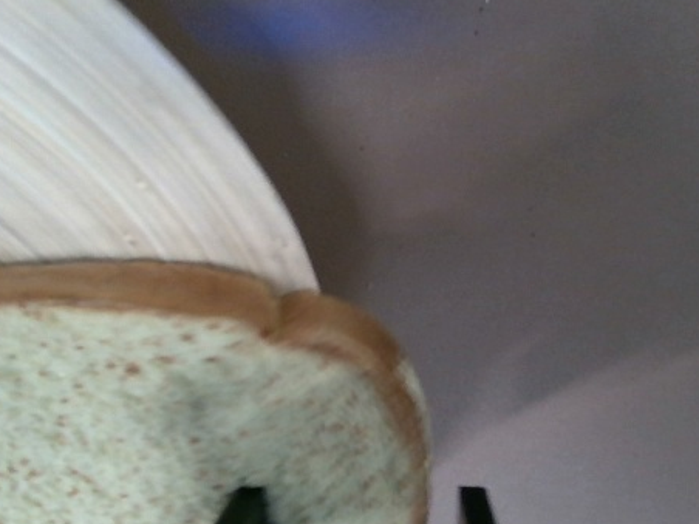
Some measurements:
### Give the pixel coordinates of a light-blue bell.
I can't find the light-blue bell in this picture.

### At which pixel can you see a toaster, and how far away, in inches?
There isn't a toaster in this view.

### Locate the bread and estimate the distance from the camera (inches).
(136,453), 6 in

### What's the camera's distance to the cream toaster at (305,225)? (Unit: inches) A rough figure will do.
I can't spot any cream toaster.

